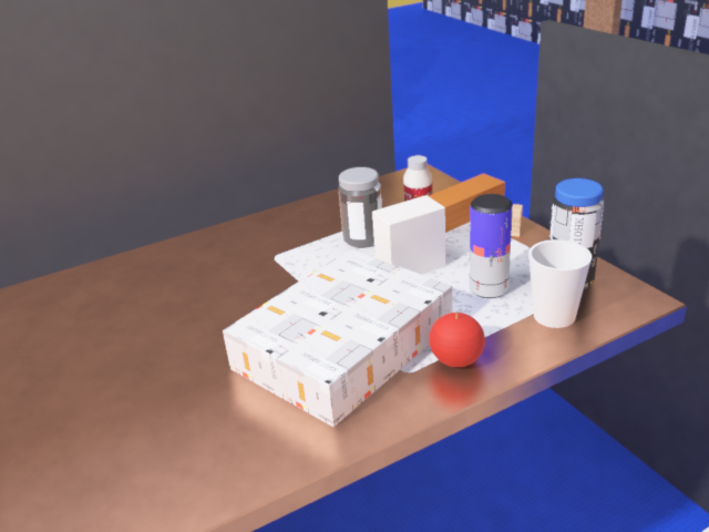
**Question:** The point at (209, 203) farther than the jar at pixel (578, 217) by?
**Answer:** 0.435 m

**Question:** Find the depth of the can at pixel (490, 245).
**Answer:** 0.899 m

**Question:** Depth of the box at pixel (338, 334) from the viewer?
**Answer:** 0.802 m

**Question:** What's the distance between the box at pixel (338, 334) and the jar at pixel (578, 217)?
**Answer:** 0.341 m

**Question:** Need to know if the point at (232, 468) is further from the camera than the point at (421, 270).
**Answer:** no

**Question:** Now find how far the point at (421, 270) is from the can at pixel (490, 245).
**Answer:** 0.136 m

